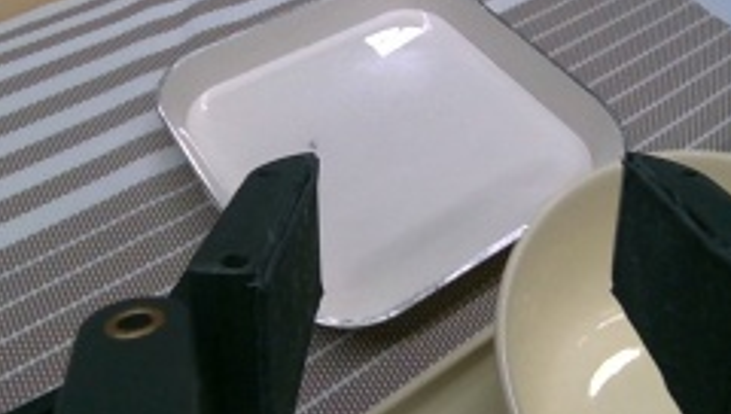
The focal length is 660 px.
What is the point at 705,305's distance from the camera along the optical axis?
74 millimetres

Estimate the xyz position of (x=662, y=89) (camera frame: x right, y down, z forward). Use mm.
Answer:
(135, -53, 291)

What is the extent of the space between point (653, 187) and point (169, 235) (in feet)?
0.649

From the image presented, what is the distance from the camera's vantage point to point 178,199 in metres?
0.260

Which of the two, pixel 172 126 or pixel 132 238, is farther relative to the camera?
pixel 172 126

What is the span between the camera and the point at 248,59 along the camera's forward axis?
29.8 centimetres

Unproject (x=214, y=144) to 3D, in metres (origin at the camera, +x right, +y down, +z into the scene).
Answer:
(-0.062, -0.026, 0.275)

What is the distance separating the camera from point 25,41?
1.059 ft

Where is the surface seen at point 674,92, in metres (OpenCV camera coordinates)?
(0.140, -0.052, 0.290)

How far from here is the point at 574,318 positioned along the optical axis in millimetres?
219

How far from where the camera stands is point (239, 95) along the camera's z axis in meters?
0.292

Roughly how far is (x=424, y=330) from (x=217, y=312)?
156 mm

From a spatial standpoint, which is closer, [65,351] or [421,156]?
[65,351]

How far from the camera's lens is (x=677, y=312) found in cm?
8.0

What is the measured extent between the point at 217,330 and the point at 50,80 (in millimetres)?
267

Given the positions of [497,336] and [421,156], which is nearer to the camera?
[497,336]

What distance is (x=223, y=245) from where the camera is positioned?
7.9 centimetres

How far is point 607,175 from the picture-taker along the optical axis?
180 millimetres

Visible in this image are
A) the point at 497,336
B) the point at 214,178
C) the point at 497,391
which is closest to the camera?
the point at 497,336

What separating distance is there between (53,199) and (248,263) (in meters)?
0.215

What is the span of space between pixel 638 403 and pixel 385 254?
0.096 metres

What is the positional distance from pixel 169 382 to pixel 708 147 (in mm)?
266

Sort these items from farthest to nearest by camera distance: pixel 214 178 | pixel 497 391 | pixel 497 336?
pixel 214 178, pixel 497 391, pixel 497 336
